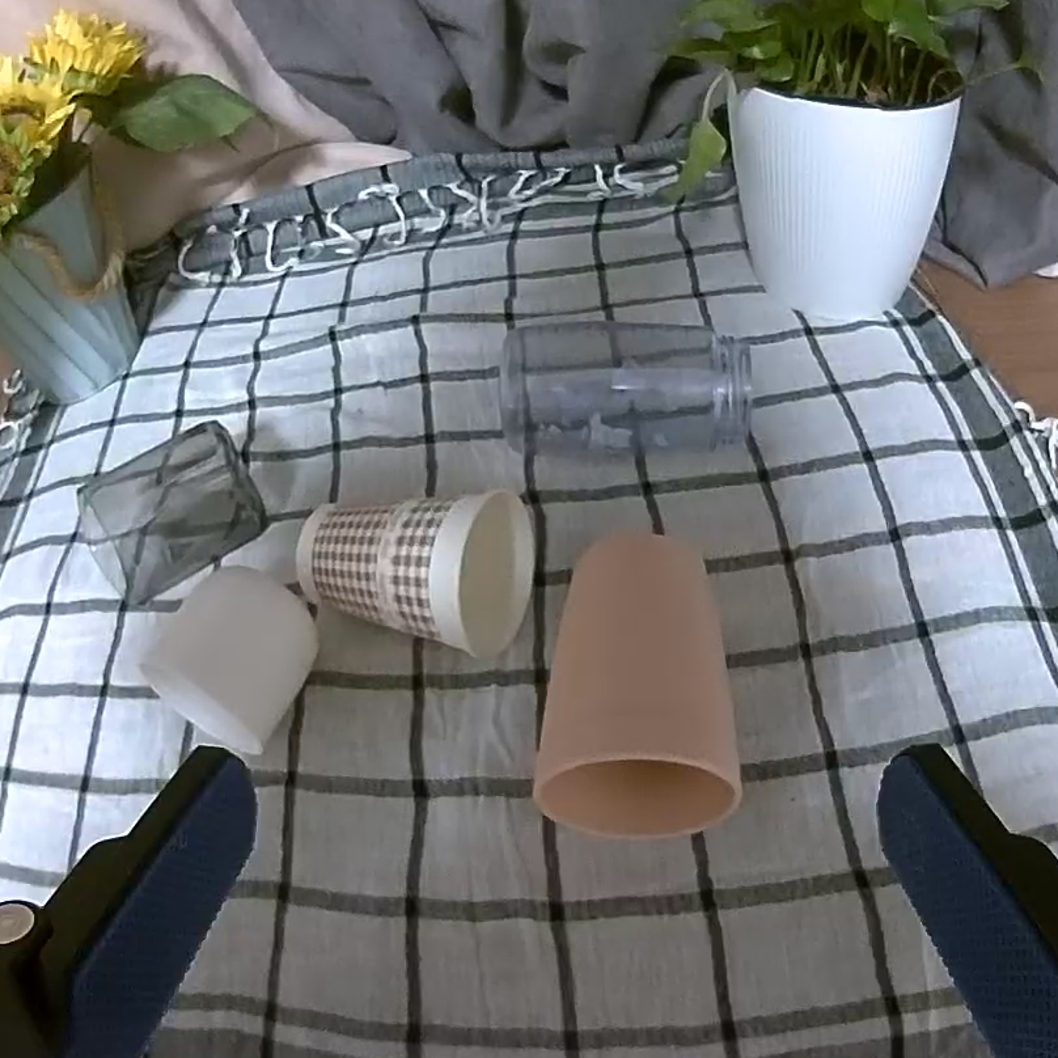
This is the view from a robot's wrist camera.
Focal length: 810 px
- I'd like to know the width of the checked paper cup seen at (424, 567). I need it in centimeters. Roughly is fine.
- 6 centimeters.
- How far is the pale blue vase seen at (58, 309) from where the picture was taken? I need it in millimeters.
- 470 millimeters.
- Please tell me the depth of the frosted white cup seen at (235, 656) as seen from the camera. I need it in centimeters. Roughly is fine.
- 31 centimeters.
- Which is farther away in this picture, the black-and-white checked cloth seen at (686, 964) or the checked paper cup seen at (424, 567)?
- The checked paper cup.
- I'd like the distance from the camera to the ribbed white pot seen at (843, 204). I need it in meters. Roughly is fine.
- 0.41 meters.
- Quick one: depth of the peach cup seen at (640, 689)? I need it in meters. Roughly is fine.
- 0.27 meters.
